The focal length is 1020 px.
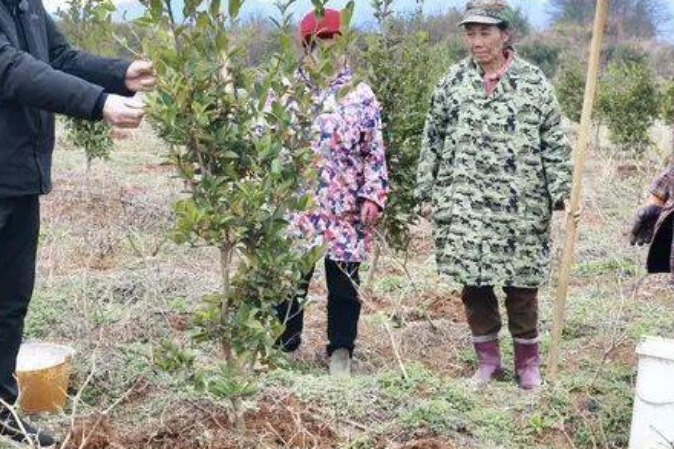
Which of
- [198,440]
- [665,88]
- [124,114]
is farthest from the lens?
[665,88]

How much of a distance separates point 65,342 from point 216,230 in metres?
1.92

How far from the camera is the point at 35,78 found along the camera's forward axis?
291 centimetres

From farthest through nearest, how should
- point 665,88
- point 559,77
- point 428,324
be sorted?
point 559,77
point 665,88
point 428,324

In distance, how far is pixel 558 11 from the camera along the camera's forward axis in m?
54.7

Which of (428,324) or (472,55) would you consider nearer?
(472,55)

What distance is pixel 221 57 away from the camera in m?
3.15

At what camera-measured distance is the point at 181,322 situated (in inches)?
217

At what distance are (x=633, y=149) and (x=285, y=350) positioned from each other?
9.22m

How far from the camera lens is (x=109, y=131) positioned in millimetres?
8739

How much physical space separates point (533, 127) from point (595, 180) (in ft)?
23.1

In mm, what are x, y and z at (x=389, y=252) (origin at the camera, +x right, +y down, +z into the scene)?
(383, 201, 7922)

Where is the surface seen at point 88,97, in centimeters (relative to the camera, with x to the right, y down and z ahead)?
(-73, -37, 289)

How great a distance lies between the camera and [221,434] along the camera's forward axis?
144 inches

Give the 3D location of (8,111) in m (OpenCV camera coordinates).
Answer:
(-1.05, -0.36, 3.14)

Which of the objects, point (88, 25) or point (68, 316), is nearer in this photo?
point (68, 316)

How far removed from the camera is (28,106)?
3.12m

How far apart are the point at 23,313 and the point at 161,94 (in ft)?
3.33

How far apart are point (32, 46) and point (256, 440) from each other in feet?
5.10

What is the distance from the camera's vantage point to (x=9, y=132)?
315cm

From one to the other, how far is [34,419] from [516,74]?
250 cm

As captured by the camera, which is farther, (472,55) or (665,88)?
(665,88)

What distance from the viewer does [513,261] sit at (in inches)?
179
